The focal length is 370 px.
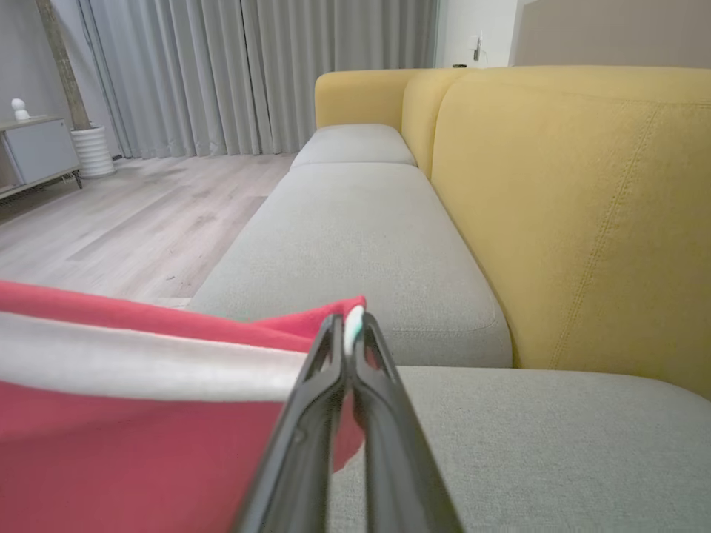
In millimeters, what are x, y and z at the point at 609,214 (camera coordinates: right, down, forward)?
(303, -62, 444)

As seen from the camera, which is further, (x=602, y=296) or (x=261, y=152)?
(x=261, y=152)

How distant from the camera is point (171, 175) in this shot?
2938 millimetres

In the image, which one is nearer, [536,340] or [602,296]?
[602,296]

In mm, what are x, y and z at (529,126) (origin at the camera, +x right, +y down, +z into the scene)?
(294, -236, 641)

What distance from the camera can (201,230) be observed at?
6.110 ft

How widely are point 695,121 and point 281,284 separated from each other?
0.581 m

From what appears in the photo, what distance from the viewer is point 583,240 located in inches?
18.60

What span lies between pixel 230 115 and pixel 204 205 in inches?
64.55

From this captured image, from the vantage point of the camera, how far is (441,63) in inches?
116.07

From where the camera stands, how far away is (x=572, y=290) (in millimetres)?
497

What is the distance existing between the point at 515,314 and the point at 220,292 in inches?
20.04

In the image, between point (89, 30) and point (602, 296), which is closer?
point (602, 296)

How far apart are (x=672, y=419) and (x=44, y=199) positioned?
330.8cm

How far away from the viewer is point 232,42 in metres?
3.209

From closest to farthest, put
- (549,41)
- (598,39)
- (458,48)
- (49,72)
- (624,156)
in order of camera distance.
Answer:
(624,156), (598,39), (549,41), (458,48), (49,72)

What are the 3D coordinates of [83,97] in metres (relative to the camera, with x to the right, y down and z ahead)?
(-2.339, -1.458, 3.125)

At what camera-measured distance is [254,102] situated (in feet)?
11.246

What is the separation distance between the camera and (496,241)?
0.726 m

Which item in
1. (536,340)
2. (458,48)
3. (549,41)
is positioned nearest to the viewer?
(536,340)

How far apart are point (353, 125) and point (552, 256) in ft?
7.031

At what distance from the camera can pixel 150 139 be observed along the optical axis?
11.654ft

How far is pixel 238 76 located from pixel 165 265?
246.7cm
